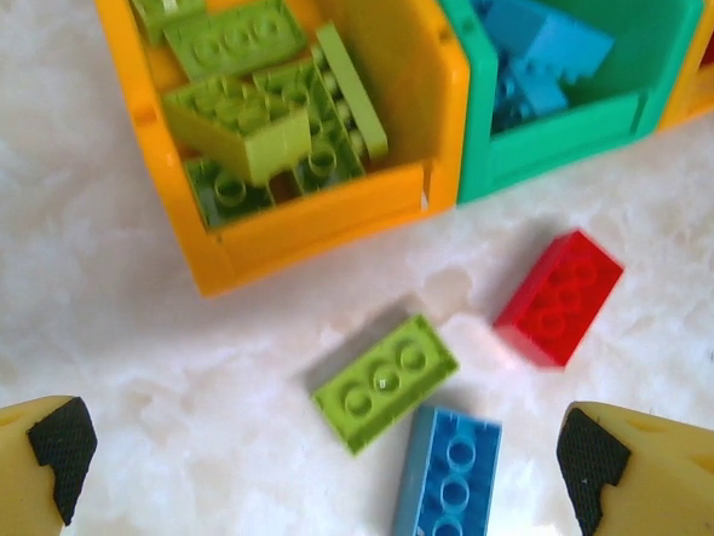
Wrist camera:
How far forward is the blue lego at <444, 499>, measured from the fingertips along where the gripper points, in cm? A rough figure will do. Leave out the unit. 6
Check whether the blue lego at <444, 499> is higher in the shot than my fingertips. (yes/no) No.
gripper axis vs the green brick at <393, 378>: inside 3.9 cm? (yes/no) No.
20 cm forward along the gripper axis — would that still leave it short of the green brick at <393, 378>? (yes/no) No.
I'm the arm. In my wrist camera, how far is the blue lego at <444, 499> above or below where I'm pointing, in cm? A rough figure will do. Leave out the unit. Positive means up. -11
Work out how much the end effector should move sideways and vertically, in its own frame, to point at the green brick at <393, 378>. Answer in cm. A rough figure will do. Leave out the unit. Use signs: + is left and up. [-3, -8]
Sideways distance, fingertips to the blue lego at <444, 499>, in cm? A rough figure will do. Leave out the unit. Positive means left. -5
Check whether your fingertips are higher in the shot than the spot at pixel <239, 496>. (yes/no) Yes.
